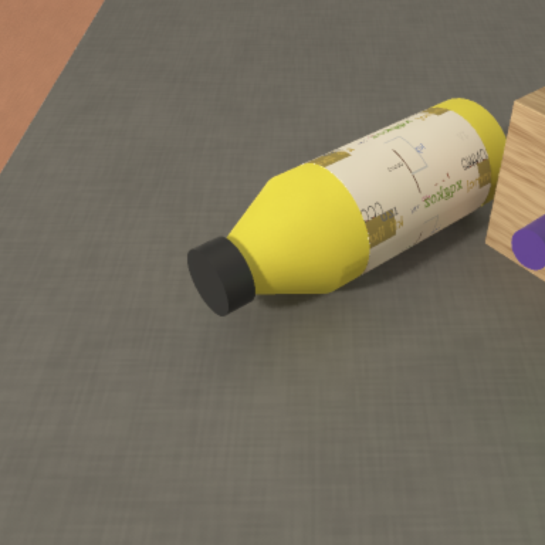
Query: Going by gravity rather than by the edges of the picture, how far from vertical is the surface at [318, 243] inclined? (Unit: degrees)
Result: ~28 deg.
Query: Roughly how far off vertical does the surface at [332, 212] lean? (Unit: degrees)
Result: ~51 deg.
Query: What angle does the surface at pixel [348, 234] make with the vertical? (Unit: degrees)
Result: ~28 deg.
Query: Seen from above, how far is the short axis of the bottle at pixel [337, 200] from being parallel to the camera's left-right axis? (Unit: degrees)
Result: ~56 deg.
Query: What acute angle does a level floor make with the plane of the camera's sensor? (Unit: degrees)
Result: ~48 deg.
